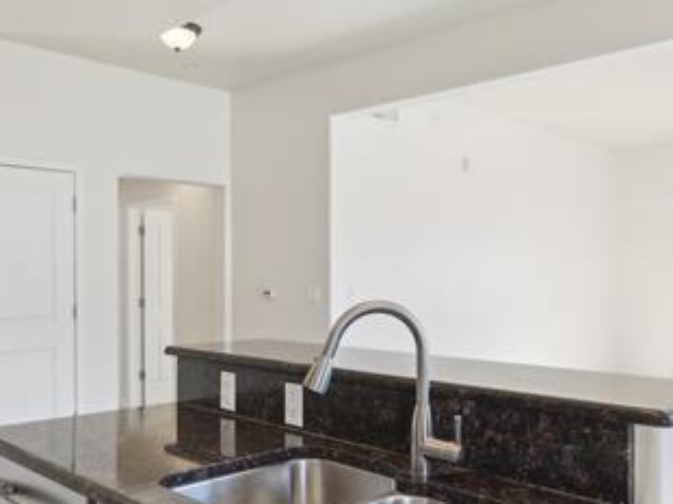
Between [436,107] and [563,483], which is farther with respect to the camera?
[436,107]

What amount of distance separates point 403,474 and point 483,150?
4927mm

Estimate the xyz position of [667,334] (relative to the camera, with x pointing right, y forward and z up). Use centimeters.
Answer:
(351, 744, -88)

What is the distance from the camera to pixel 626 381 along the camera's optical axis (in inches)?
60.3

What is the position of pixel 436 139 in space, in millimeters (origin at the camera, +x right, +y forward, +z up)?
(785, 5613, 866)

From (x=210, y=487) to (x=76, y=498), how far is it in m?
0.27

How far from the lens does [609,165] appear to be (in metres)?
7.79

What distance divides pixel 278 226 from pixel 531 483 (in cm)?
383

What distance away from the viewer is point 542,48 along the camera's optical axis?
3593 millimetres

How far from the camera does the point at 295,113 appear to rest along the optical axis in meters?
4.96

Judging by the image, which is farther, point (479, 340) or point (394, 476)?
point (479, 340)

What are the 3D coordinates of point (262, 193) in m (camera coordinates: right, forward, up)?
(-0.52, 5.17, 0.41)

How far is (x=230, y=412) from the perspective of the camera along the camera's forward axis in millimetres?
2097

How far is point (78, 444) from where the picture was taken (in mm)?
1703

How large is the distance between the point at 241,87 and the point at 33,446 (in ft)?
13.0

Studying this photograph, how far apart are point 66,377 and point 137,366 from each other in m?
1.92

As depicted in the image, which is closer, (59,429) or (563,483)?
(563,483)

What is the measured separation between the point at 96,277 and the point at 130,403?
1.64 m

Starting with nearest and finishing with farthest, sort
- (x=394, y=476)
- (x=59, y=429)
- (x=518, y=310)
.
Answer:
1. (x=394, y=476)
2. (x=59, y=429)
3. (x=518, y=310)

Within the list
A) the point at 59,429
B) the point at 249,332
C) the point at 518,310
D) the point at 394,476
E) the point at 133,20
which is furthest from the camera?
the point at 518,310

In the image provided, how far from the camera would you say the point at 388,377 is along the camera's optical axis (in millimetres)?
1642

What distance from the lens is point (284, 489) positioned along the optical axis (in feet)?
5.36

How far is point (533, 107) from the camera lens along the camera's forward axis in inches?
235
